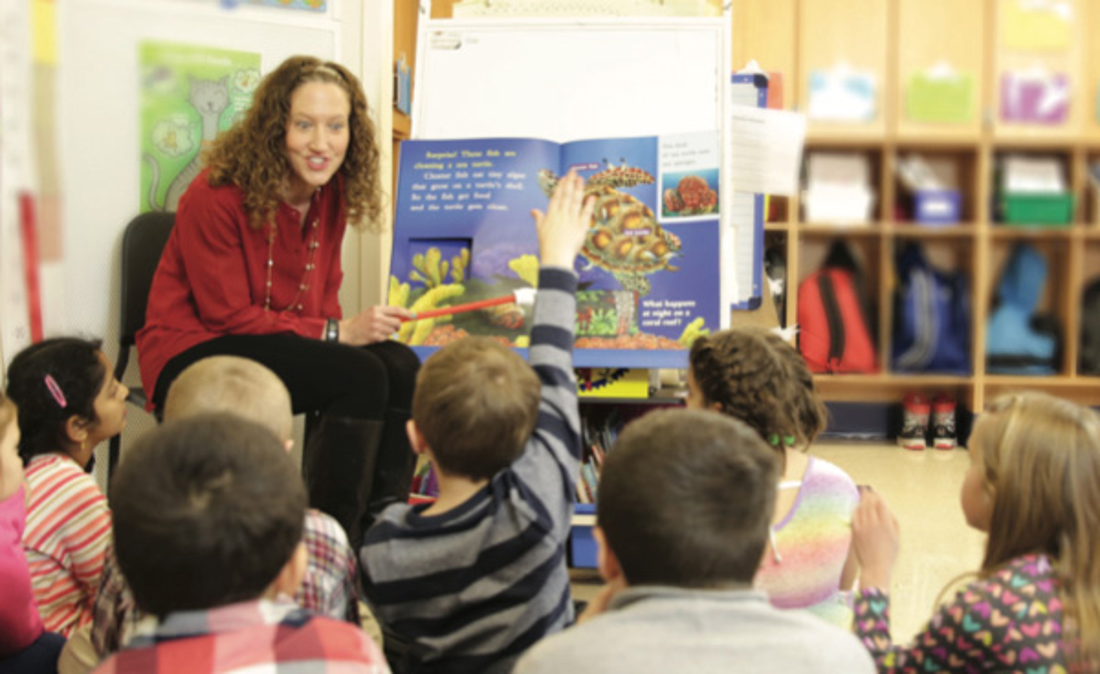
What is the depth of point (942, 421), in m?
4.881
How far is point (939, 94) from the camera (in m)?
4.957
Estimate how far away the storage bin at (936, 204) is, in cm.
480.1
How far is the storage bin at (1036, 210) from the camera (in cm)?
464.5
